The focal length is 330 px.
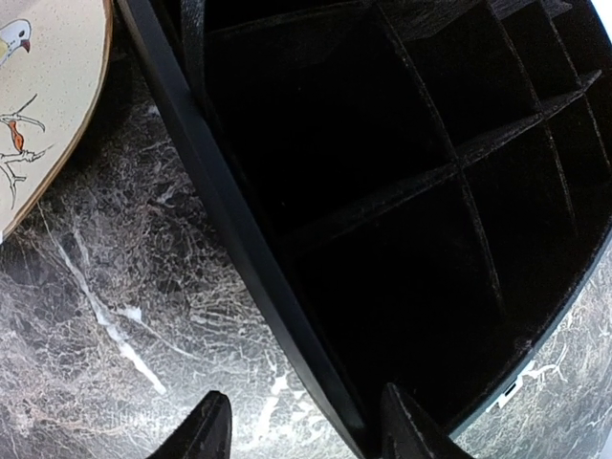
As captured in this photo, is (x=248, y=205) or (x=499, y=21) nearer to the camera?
(x=248, y=205)

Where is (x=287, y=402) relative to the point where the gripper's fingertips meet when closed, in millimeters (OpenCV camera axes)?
(-8, 36, 63)

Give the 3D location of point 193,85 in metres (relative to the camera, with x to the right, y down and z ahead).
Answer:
(-0.024, -0.033, 0.067)

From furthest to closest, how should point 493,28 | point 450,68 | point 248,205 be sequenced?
point 450,68 → point 493,28 → point 248,205

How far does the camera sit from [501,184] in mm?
174

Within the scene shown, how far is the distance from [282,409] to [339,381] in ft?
0.305

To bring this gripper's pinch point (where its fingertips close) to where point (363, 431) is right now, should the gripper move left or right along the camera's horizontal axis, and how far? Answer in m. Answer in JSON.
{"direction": "right", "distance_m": 0.017}

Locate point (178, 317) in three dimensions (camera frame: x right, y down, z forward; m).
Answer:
(-0.054, 0.039, 0.138)

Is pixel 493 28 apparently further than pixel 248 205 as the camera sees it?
Yes

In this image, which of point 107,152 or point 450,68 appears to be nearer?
point 107,152

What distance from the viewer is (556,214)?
153mm

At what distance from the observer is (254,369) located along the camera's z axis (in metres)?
0.148

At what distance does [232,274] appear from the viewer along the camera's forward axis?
14.6 cm

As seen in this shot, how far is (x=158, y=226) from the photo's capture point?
0.447 feet

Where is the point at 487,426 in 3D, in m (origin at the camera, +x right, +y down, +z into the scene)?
(0.152, 0.158, 0.202)

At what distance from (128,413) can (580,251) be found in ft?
0.823

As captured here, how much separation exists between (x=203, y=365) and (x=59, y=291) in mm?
76

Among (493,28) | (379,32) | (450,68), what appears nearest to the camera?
(379,32)

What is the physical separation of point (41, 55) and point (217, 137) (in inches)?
4.74

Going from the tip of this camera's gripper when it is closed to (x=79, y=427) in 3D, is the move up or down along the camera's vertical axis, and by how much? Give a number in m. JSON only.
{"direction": "down", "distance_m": 0.049}

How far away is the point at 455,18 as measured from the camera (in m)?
0.149

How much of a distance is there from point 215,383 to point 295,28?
0.156 meters

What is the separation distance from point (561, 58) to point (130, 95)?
0.275 meters

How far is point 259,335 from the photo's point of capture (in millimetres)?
149

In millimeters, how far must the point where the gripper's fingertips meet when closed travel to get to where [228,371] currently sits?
67

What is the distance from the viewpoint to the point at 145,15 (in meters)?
0.064

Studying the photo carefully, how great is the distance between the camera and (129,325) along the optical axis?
132 mm
